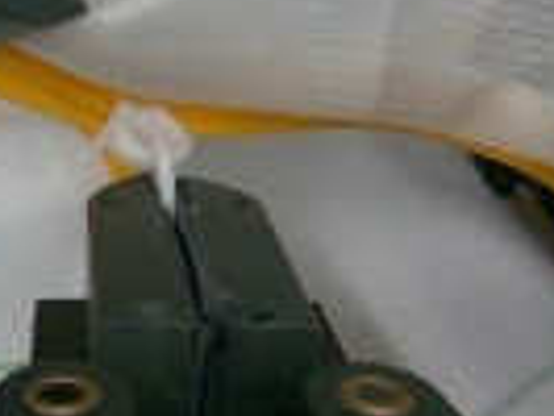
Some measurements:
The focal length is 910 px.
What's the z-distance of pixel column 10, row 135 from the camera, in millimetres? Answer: roughly 149 millimetres
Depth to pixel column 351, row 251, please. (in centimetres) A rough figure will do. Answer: roughly 16 centimetres
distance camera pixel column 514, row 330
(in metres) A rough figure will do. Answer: roughly 0.16 metres
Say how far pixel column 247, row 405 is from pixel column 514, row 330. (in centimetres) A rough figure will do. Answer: roughly 9 centimetres
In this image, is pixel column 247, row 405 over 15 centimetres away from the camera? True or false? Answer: false
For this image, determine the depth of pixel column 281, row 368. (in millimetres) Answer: roughly 75 millimetres
